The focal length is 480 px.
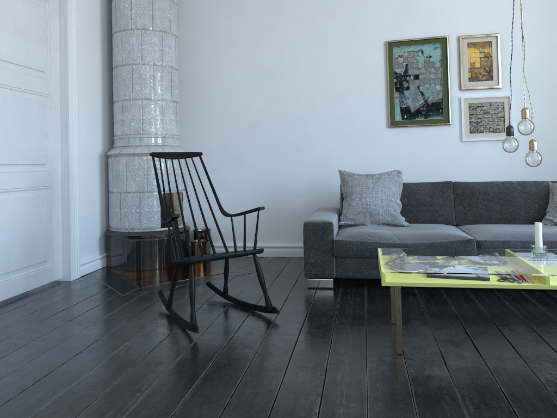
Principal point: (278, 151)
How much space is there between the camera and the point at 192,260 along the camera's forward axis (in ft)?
8.57

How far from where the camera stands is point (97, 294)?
3418mm

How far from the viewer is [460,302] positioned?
303 cm

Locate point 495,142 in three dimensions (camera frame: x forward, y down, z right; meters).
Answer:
(4.32, -0.09, 1.96)

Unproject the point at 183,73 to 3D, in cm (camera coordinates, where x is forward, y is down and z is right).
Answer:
(486, -79, -96)

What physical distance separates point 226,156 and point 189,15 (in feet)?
4.87

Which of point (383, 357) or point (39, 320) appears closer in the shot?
point (383, 357)

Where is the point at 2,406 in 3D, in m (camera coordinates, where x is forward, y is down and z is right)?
(1.84, 0.98, -1.06)

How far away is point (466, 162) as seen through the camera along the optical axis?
4358mm

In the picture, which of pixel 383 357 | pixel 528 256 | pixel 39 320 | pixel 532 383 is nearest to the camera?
pixel 532 383

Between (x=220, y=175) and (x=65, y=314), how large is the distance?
2.10 meters

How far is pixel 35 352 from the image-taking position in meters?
2.36

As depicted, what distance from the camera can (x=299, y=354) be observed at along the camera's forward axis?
227 cm

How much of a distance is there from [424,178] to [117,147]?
2810 millimetres

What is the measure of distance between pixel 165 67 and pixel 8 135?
4.94ft

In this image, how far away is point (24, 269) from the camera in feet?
11.3

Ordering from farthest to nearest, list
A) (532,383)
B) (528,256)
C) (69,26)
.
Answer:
(528,256) > (69,26) > (532,383)

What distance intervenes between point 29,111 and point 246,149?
195 cm

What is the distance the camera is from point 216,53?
4.80m

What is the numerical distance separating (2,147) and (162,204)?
1228mm

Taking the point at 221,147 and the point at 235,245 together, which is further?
the point at 221,147

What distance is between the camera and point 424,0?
445 cm
